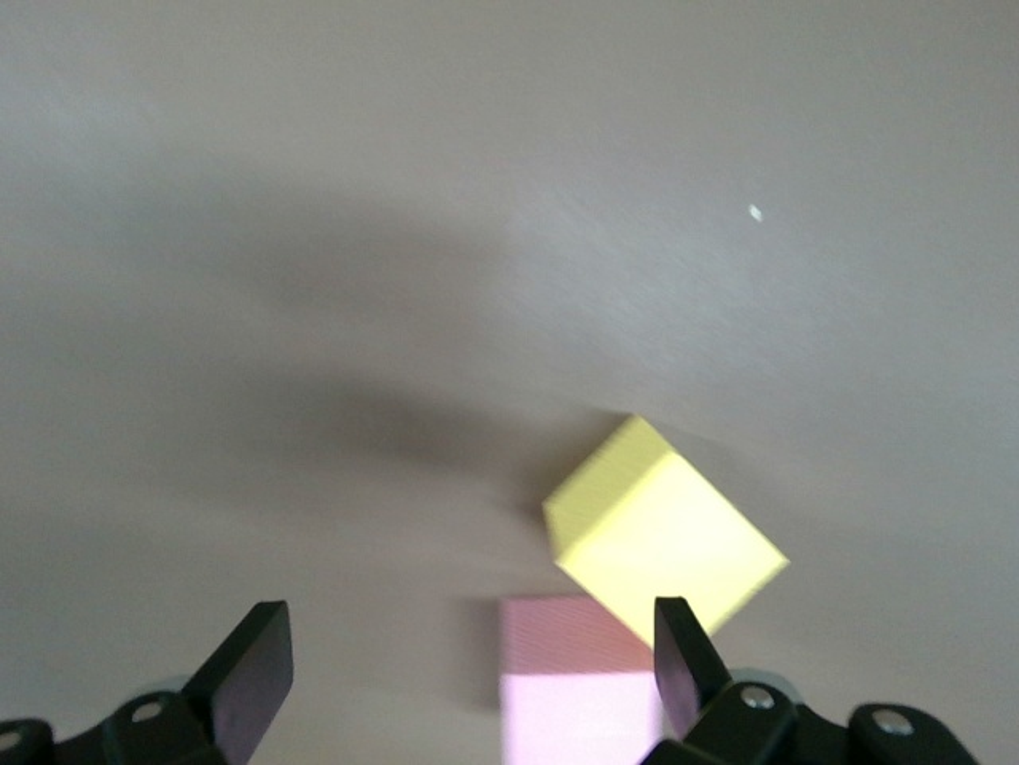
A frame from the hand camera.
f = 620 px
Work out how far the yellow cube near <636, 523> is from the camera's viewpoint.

0.221 m

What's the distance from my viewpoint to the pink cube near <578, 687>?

0.240 m

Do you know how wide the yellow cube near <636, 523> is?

0.081 m

